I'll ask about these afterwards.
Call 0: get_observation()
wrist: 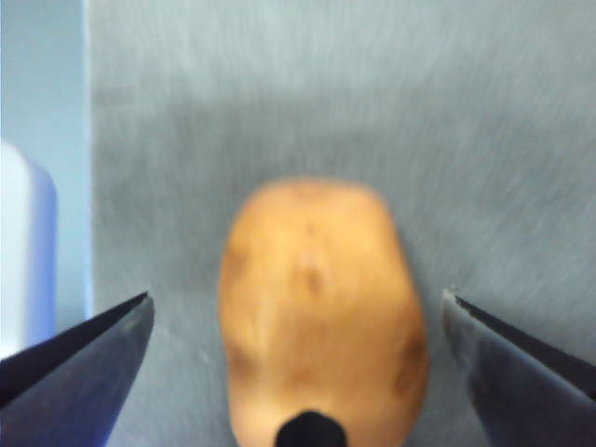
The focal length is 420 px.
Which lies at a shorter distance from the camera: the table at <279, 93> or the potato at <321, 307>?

The potato.

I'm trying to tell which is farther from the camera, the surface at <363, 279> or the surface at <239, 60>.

The surface at <239, 60>.

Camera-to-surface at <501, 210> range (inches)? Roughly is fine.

7 inches.

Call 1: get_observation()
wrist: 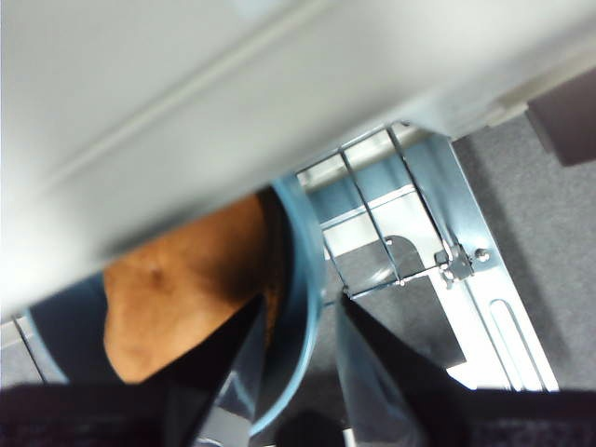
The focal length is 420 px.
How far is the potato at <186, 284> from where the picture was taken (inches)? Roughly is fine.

5 inches.

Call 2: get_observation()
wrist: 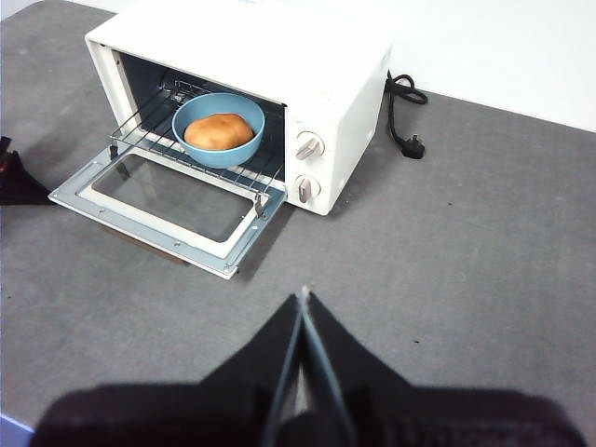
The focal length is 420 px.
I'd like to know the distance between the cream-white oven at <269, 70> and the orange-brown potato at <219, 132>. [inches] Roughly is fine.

4 inches.

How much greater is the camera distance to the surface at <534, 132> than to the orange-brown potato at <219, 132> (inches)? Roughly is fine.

10 inches.

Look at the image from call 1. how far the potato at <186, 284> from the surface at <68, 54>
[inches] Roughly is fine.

3 inches.

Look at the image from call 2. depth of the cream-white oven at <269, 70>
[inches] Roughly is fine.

20 inches.

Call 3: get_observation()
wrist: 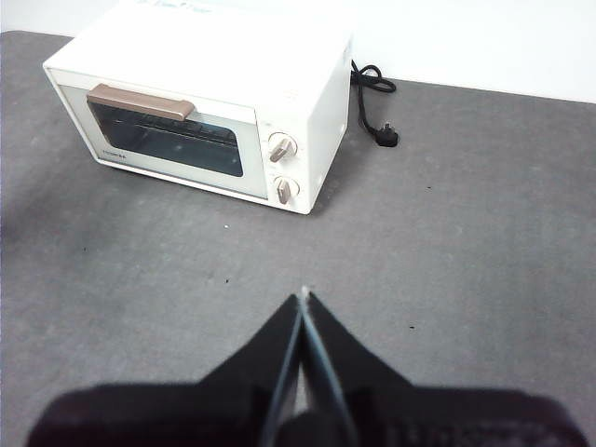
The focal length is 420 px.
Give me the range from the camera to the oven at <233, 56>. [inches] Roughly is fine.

21 inches.

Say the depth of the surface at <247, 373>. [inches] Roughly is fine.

3 inches.

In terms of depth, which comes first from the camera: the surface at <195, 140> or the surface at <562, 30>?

The surface at <195, 140>.

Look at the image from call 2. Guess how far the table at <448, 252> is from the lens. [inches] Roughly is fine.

24 inches.

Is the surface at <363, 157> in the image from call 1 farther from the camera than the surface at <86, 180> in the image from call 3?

No.

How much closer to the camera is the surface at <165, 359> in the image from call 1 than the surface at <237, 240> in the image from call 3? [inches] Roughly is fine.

19 inches.

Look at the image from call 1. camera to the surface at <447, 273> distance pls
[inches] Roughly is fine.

8 inches.

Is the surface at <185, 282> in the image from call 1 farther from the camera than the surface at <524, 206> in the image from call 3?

No.

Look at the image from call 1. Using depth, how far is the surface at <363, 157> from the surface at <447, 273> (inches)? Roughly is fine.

3 inches.

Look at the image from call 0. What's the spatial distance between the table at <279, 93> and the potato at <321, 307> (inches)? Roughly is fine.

5 inches.

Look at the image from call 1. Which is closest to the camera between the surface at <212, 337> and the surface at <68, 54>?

The surface at <68, 54>.

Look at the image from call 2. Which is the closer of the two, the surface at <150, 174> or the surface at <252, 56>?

The surface at <252, 56>.

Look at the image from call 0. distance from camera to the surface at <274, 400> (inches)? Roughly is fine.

4 inches.

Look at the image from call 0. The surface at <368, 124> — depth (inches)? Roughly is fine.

7 inches.

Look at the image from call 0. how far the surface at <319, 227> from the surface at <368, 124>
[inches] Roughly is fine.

3 inches.

